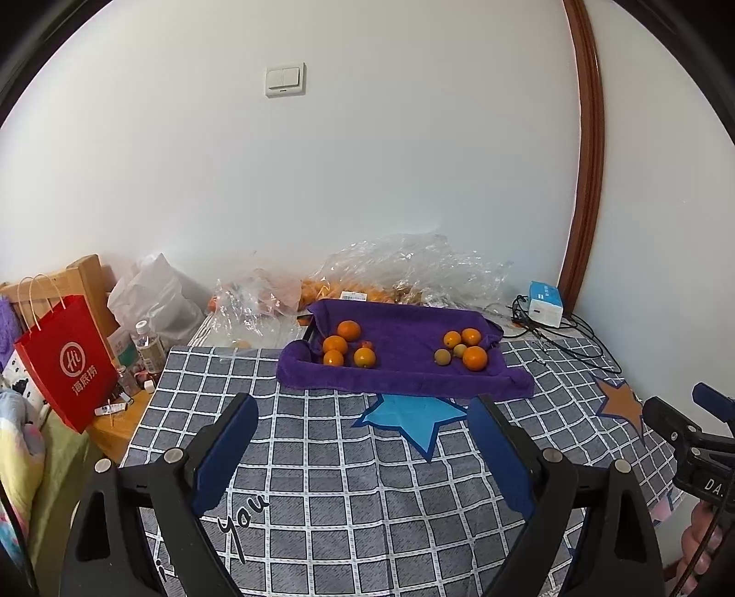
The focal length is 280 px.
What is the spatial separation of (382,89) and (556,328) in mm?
685

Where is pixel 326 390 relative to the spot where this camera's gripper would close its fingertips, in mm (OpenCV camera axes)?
(-53, 69, 273)

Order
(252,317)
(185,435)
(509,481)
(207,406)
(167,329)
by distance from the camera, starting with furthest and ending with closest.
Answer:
(167,329), (252,317), (207,406), (185,435), (509,481)

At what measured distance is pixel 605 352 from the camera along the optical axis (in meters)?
0.53

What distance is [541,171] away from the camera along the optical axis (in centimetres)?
55.9

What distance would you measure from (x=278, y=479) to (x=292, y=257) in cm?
51.4

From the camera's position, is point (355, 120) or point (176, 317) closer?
point (355, 120)

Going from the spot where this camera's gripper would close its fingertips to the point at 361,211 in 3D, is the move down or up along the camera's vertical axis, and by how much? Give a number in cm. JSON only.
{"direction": "up", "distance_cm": 28.0}

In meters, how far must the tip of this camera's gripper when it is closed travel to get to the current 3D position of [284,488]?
0.21

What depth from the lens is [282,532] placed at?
0.712 feet

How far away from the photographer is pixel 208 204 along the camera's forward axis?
1.885 ft

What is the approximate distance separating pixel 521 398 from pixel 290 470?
1.157 feet

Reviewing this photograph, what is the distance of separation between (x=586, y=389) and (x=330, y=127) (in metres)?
0.74

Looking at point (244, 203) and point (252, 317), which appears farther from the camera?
point (244, 203)

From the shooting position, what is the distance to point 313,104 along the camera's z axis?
481 millimetres

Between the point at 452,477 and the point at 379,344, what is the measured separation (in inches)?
10.55

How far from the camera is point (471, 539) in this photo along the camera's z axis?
210mm

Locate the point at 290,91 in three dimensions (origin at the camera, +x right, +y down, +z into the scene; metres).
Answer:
(-0.159, -0.498, 0.453)

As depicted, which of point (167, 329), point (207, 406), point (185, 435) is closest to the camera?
point (185, 435)

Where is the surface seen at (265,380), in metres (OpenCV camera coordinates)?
(-0.150, 0.094, 0.411)

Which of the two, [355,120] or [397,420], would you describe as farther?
[355,120]

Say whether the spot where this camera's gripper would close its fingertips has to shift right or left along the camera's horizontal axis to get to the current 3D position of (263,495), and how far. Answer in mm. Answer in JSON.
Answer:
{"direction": "left", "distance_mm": 106}

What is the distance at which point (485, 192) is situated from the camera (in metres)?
0.59

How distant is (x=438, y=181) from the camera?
1.910ft

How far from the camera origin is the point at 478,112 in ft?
1.61

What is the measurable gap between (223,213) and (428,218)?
49.3 cm

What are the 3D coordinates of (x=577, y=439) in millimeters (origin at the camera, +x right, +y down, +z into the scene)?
(316, 178, 299)
